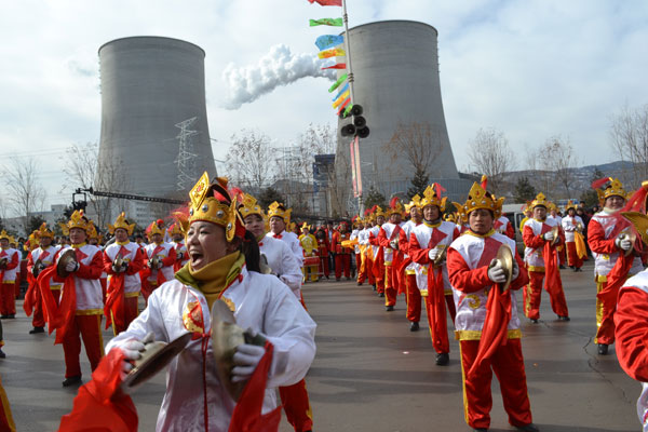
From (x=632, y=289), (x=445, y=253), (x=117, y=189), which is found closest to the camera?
(x=632, y=289)

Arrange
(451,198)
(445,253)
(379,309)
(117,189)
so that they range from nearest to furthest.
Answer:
(445,253)
(379,309)
(117,189)
(451,198)

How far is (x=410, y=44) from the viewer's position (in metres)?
37.0

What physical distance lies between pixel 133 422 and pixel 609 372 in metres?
5.36

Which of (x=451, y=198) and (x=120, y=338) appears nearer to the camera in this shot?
(x=120, y=338)

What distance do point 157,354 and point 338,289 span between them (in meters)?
14.0

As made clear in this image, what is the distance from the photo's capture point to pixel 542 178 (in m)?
37.7

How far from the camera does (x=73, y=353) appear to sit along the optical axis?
613cm

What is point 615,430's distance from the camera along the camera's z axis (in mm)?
4020

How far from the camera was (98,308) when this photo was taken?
20.5ft

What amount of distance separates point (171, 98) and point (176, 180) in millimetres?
6479

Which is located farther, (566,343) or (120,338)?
(566,343)

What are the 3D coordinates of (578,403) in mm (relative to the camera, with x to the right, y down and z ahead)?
(2355, 1735, 4664)

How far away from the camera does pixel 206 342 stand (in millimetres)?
2244

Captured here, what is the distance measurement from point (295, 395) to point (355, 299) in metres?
9.27

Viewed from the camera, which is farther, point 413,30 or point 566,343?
point 413,30

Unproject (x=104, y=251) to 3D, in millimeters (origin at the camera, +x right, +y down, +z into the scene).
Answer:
(-3747, 598, 8586)

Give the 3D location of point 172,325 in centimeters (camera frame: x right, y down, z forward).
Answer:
(-71, 51, 235)

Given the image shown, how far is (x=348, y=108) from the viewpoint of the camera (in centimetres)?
1399

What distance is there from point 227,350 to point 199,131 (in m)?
40.8

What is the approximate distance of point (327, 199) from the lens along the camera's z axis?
138ft

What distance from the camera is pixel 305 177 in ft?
119

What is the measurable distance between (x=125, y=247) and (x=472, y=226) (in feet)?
19.8
